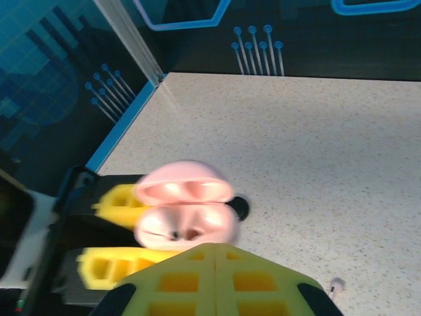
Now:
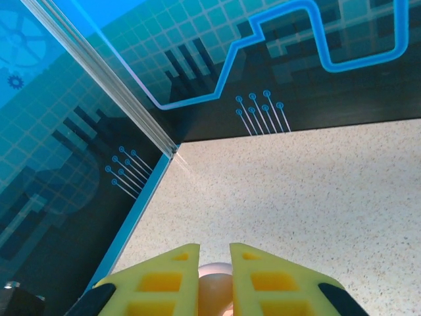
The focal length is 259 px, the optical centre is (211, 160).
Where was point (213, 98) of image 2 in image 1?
[210, 25]
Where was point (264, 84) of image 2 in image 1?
[267, 17]
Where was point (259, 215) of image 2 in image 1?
[238, 152]
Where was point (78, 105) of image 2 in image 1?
[58, 5]
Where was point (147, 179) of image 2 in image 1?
[129, 104]
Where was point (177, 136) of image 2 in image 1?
[165, 64]
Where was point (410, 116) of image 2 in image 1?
[402, 77]
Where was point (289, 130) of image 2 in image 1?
[282, 74]
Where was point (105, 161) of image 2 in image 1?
[86, 77]
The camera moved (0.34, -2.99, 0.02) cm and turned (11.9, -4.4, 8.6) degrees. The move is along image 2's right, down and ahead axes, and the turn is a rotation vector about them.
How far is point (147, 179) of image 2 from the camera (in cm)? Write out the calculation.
Same point in image 1: (129, 104)
Lens distortion: small
Corrected for the turn = (129, 104) rotated by (-11.9, 4.4, -8.6) degrees = (148, 170)
Parallax in y = 170 - 179 = -9 px, too small to triangulate
Depth by eye: about 85.0 cm
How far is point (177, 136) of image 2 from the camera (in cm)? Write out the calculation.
Same point in image 1: (165, 64)
Lens distortion: small
Corrected for the turn = (165, 64) rotated by (-11.9, 4.4, -8.6) degrees = (178, 128)
Parallax in y = 128 - 136 = -8 px, too small to triangulate
Depth by eye: about 86.6 cm
